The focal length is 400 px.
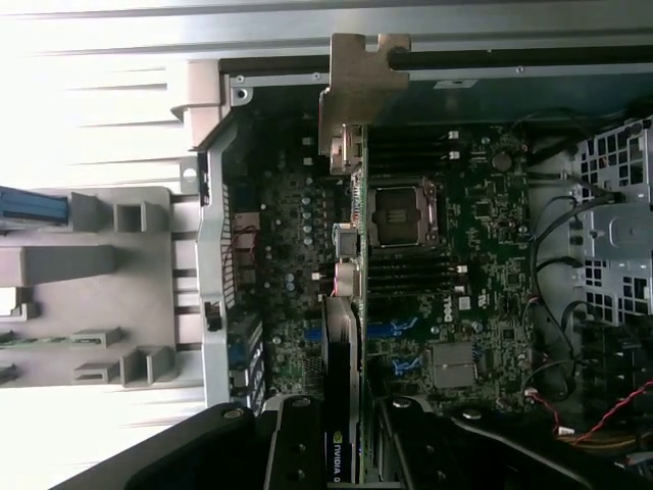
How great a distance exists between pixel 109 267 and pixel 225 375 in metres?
0.230

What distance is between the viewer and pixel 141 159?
42.8 cm

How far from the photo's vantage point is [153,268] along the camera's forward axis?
0.425m

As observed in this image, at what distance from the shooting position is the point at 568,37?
1.452ft

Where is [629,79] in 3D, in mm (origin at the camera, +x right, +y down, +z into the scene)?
(222, -125, 291)

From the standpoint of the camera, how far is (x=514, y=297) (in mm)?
423

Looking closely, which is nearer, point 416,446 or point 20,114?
point 416,446

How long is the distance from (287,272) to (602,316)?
1.078 ft

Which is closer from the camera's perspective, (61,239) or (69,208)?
(69,208)

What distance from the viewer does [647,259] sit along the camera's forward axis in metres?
0.350

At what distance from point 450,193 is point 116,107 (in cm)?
36.7

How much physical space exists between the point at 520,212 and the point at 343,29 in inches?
10.79

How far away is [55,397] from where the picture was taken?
42.8 centimetres

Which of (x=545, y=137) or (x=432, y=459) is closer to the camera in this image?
(x=432, y=459)

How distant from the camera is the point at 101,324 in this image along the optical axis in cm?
42.3

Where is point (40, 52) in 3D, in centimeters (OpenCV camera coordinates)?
(-30.6, -21.2, 42.6)

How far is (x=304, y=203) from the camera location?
0.411 metres

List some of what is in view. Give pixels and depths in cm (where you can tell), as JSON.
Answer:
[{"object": "motherboard", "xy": [459, 256], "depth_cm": 41.9}, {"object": "gpu", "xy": [342, 337]}]
